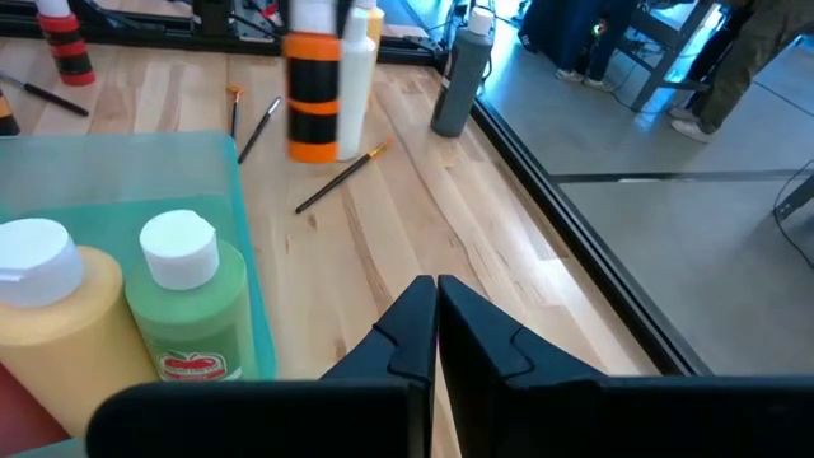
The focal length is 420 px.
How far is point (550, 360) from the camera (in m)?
0.064
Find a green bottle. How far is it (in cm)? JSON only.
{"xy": [185, 285], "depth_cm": 17.1}
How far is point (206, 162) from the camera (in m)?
0.382
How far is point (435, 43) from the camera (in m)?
0.766
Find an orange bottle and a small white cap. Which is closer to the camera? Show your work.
Orange bottle: at (312, 46), depth: about 23.4 cm
Small white cap: at (179, 242), depth: about 16.4 cm
Depths: 16.4 < 23.4
Answer: small white cap
